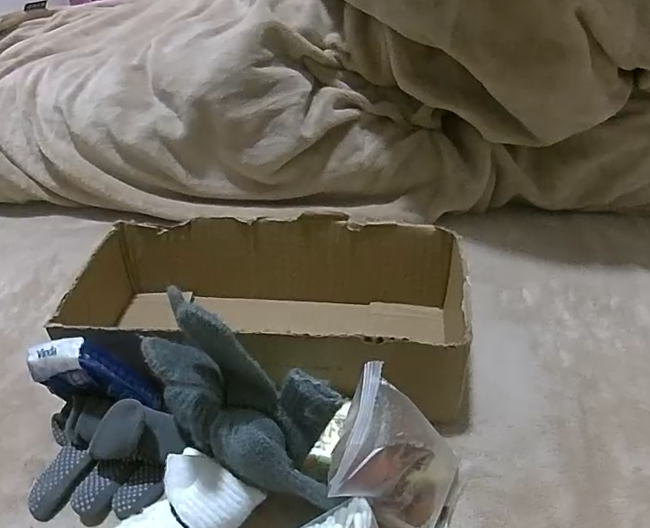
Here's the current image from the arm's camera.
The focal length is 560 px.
The segment joining point (x=355, y=338) and the grey socks located at (x=233, y=406) has a length of 7.2 cm.
Point (x=84, y=447) has a depth from the camera of 30.1 cm.
Taking depth into account, point (x=84, y=447) and point (x=222, y=507) are 11.0 cm apart.
In this image, the depth of point (x=128, y=94) is roughly 55.0 cm.
